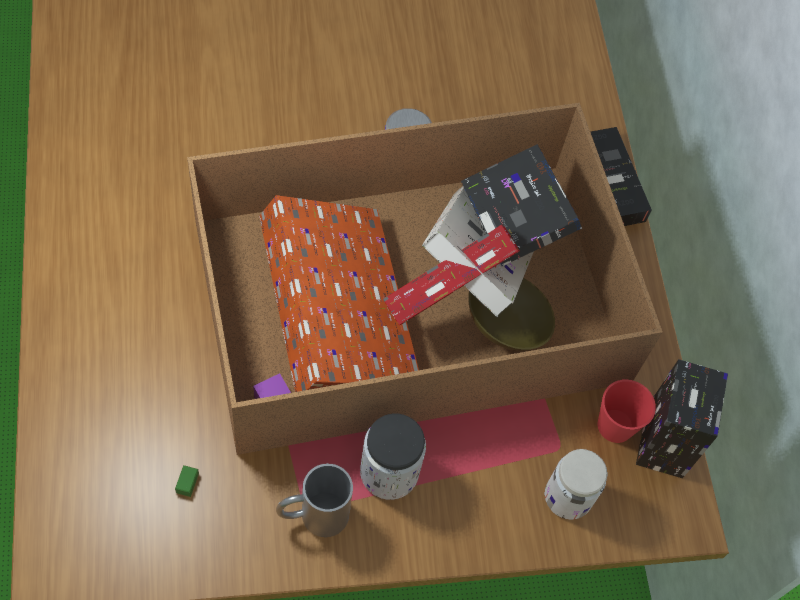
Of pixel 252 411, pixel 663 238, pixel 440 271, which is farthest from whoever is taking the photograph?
pixel 663 238

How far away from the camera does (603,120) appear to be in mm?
2065

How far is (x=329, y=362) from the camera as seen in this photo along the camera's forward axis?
167.6 cm

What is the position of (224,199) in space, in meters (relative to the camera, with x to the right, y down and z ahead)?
(-0.269, -0.154, 1.865)

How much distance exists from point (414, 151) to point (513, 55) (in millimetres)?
363

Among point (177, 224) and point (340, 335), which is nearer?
point (340, 335)

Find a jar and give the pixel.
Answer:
[576,484]

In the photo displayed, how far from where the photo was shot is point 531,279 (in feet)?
6.241

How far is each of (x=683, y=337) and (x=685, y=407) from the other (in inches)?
26.55

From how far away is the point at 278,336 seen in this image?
1820 millimetres

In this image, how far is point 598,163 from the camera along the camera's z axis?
1.812 m

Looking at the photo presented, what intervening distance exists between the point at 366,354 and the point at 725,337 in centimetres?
71.1

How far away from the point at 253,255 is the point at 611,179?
23.12 inches

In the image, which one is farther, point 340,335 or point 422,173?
point 422,173

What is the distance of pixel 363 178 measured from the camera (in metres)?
1.901

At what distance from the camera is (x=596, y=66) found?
2.119m

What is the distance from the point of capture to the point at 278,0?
6.991 ft

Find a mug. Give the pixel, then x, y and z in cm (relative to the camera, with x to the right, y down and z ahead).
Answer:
[323,494], at (-10.7, 27.3, 170.8)

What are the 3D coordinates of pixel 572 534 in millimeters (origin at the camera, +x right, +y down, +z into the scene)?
(243, 331, 1715)
